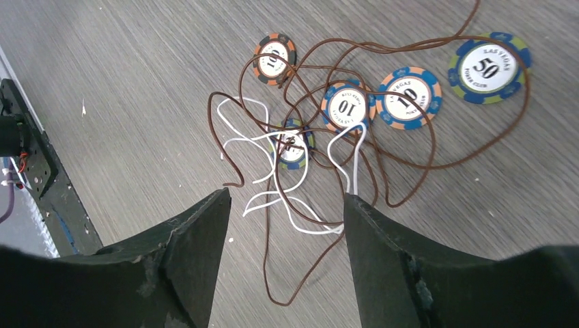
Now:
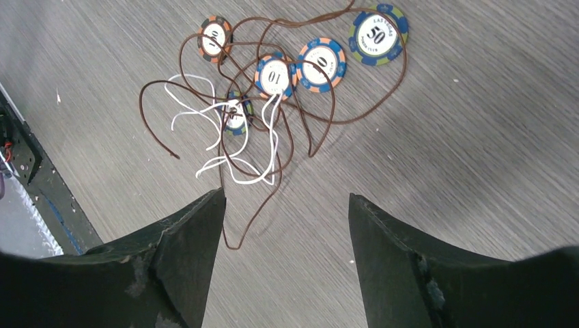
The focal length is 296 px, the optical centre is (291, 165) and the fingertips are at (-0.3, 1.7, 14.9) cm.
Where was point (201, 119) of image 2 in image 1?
[249, 147]
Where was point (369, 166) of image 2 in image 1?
[462, 222]
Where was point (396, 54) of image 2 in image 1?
[512, 92]
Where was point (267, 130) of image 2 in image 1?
[334, 169]
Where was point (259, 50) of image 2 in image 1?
[331, 76]
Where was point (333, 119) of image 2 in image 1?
[420, 163]
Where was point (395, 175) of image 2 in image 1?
[498, 236]
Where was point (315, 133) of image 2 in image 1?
[392, 176]
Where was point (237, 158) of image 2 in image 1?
[291, 197]
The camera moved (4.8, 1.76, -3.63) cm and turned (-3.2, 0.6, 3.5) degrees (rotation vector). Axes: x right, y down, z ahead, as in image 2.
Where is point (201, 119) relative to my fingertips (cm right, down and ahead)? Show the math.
In image 1: (249, 147)
Lens distortion: small
With the camera's turn undone = (249, 147) rotated by (3.2, -0.6, -3.5) degrees = (244, 133)
Disparity in x = 244 − 201 = 43 px
Pixels from centre = 244 − 291 = -47 px
Depth = (focal length × move right − pixels from centre × move ahead) ÷ disparity = (296 × 4.8 − (-47) × (-3.63)) ÷ 43 = (1420.8 − 170.61) ÷ 43 = 1250.19 ÷ 43 = 29.1 cm
Right of the camera = (x − centre x) × depth ÷ focal length = (201 − 291) × 29.1 ÷ 296 = -8.8 cm
Down from the camera = (y − centre y) × depth ÷ focal length = (119 − 165) × 29.1 ÷ 296 = -4.5 cm
Offset = (right, down, depth) − fingertips = (-8.8, -4.5, 29.1) − (-0.3, 1.7, 14.9) = (-8.5, -6.2, 14.2) cm
Between the fingers? no
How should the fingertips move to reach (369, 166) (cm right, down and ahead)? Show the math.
In image 1: (462, 222)
Lens distortion: small
With the camera's turn undone = (462, 222) rotated by (3.2, -0.6, -3.5) degrees = (459, 194)
Disparity in x = 459 − 369 = 90 px
Pixels from centre = 459 − 291 = 168 px
Depth = (focal length × move right − pixels from centre × move ahead) ÷ disparity = (296 × 4.8 − 168 × (-3.63)) ÷ 90 = (1420.8 − (-609.84)) ÷ 90 = 2030.64 ÷ 90 = 22.6 cm
Right of the camera = (x − centre x) × depth ÷ focal length = (369 − 291) × 22.6 ÷ 296 = 6.0 cm
Down from the camera = (y − centre y) × depth ÷ focal length = (166 − 165) × 22.6 ÷ 296 = 0.1 cm
Offset = (right, down, depth) − fingertips = (6.0, 0.1, 22.6) − (-0.3, 1.7, 14.9) = (6.3, -1.6, 7.7) cm
Between the fingers? no
